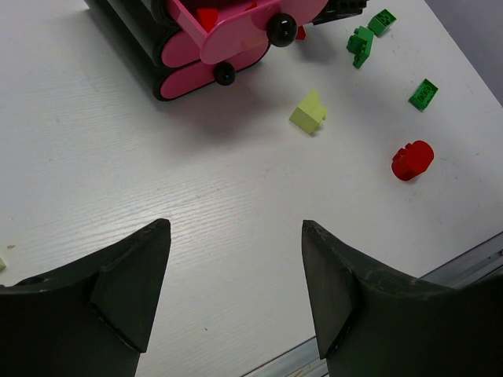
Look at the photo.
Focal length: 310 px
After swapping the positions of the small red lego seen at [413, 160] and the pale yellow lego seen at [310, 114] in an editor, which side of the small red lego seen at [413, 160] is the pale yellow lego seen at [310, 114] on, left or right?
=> Right.
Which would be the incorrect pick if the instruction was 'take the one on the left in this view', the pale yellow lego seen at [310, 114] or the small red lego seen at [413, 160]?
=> The small red lego.
